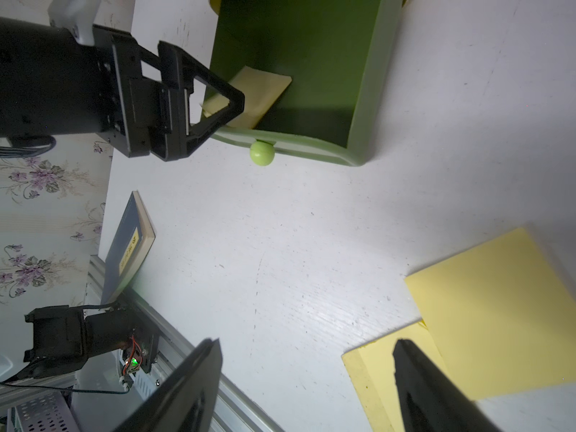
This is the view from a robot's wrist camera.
sideways offset of the yellow sticky note at (516,339) from fingertips	Right: 12.7 cm.
the yellow sticky note at (516,339) offset from fingertips along pointing direction	3.6 cm.
